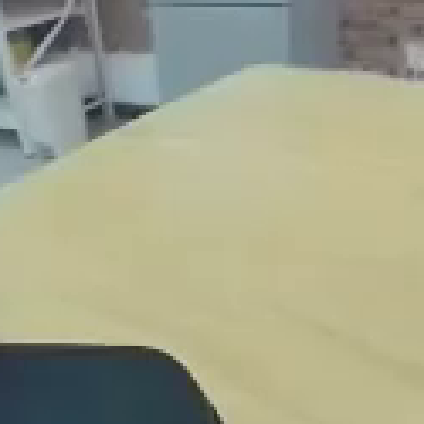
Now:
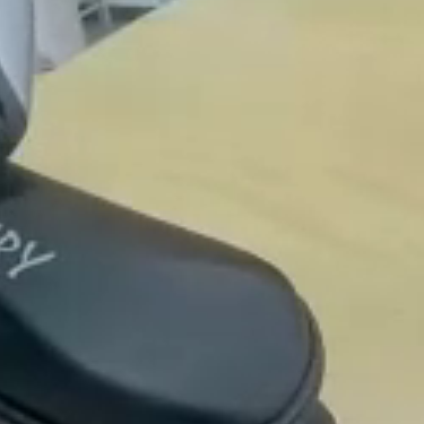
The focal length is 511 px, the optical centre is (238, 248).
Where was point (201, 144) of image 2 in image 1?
[158, 267]
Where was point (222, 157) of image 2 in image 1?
[177, 284]
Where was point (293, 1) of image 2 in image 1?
[276, 115]
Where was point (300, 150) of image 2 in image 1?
[261, 281]
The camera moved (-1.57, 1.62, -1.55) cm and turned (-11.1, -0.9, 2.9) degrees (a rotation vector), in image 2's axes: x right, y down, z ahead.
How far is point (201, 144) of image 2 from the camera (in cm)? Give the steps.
Match in image 1: (158, 267)
Lens distortion: small
Corrected for the turn = (158, 267) rotated by (11.1, 0.9, -2.9) degrees = (164, 171)
Disparity in x = 164 - 201 = -37 px
Pixels from centre = 164 - 238 = -74 px
Depth = (focal length * move right - pixels from centre * move ahead) / disparity = (511 * (-1.57) - (-74) * (-1.55)) / (-37) = (-802.27 - 114.7) / (-37) = -916.97 / (-37) = 24.8 cm
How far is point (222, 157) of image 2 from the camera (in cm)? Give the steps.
Match in image 1: (177, 284)
Lens distortion: small
Corrected for the turn = (177, 284) rotated by (11.1, 0.9, -2.9) degrees = (184, 188)
Disparity in x = 184 - 222 = -38 px
Pixels from centre = 184 - 238 = -54 px
Depth = (focal length * move right - pixels from centre * move ahead) / disparity = (511 * (-1.57) - (-54) * (-1.55)) / (-38) = (-802.27 - 83.7) / (-38) = -885.97 / (-38) = 23.3 cm
